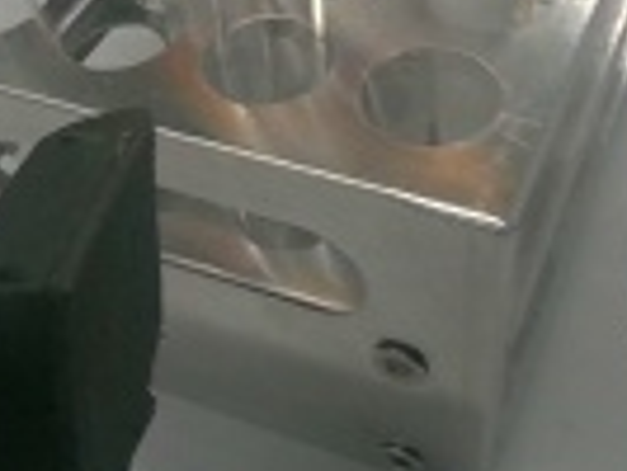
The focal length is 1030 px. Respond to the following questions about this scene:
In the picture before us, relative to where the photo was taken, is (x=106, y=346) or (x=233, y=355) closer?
(x=106, y=346)

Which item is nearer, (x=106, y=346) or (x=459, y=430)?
(x=106, y=346)

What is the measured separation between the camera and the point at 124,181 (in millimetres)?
91

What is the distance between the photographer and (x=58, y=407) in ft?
0.246

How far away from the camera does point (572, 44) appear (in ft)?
0.458

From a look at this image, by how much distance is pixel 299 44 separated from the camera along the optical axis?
144 millimetres

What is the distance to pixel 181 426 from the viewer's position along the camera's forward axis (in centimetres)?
19.0

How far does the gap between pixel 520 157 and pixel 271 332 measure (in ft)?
0.175

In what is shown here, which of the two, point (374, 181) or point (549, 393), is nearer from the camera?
point (374, 181)

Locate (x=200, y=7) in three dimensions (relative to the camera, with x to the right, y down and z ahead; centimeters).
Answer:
(-1.7, -3.4, 15.1)

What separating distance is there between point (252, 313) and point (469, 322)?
0.039 meters

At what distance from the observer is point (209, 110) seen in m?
0.138

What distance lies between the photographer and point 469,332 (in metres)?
0.138

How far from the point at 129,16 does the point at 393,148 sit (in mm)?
48

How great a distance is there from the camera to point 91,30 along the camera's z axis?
151 millimetres

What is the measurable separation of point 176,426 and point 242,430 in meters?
0.012

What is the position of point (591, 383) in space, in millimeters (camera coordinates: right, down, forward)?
(51, 27, 188)

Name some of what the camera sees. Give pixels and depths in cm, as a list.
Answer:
- rack (275, 219): 13.8 cm
